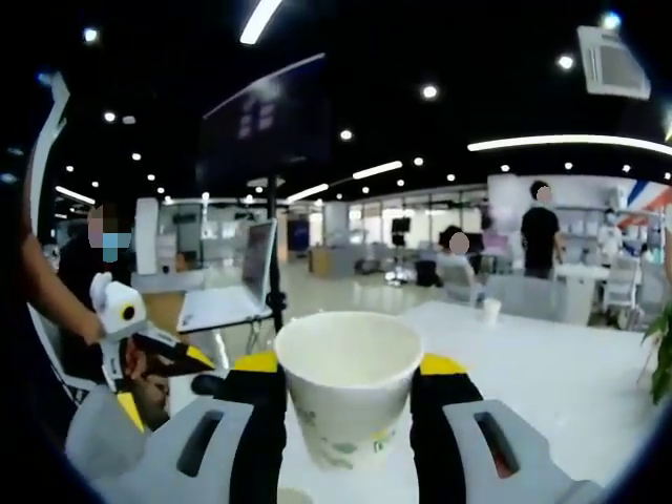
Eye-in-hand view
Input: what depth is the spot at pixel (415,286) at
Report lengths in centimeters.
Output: 530.3 cm
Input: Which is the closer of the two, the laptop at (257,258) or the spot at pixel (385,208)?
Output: The laptop at (257,258)
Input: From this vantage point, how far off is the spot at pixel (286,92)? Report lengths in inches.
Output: 20.4 in
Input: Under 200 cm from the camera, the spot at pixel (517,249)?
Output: No
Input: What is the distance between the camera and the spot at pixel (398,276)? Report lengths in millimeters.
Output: 5922 mm
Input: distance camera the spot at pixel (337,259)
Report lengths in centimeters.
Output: 619.0 cm
